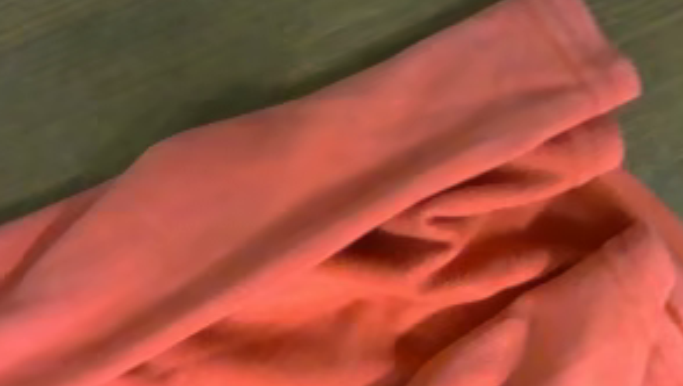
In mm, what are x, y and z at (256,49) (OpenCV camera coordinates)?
(-25, -45, 246)

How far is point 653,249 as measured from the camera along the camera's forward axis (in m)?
0.202

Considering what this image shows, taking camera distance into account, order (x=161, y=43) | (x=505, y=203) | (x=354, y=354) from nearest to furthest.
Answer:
(x=505, y=203), (x=354, y=354), (x=161, y=43)

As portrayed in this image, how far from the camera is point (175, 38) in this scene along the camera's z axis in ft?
0.821

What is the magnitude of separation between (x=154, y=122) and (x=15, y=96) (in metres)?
0.046

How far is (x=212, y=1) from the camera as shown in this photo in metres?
0.249

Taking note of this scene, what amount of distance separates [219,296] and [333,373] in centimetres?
4.1

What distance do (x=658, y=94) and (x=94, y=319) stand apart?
183mm

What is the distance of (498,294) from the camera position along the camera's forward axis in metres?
0.223

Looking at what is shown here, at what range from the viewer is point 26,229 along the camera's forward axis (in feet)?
0.812

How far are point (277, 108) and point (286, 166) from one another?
0.019 meters

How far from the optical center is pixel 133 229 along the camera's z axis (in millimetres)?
233

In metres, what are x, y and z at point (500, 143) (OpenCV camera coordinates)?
(0.045, -0.014, 0.206)

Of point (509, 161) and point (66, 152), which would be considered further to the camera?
point (66, 152)

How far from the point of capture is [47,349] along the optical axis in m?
0.236

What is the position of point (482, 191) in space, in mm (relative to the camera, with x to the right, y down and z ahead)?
(40, 0, 208)

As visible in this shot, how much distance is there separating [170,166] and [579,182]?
11.9cm

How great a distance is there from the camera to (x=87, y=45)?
255 millimetres

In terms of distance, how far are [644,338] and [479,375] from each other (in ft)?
0.159

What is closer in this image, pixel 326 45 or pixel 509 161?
pixel 509 161

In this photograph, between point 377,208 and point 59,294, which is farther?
point 59,294

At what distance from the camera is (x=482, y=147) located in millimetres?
207

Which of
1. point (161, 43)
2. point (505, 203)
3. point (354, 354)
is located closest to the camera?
point (505, 203)
